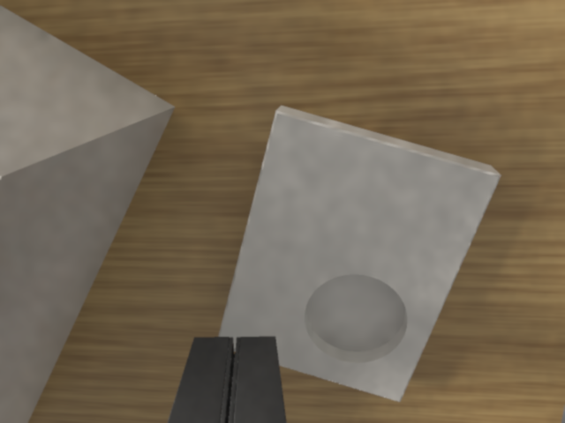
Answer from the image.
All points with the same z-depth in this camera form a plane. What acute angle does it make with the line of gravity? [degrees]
69
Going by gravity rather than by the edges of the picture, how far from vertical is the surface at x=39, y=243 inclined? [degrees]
0
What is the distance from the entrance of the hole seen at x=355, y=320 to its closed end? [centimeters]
0.5
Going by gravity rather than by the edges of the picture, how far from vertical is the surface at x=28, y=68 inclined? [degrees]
0
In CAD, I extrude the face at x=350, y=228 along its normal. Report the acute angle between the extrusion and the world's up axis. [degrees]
0
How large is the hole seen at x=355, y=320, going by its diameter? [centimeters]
2.7
